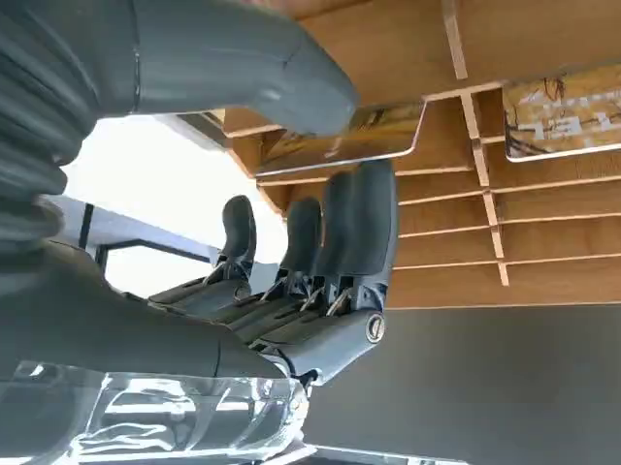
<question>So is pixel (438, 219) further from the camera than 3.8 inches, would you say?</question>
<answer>yes</answer>
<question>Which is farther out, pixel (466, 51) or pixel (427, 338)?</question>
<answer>pixel (427, 338)</answer>
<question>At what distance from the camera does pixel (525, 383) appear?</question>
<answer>11.5 inches</answer>
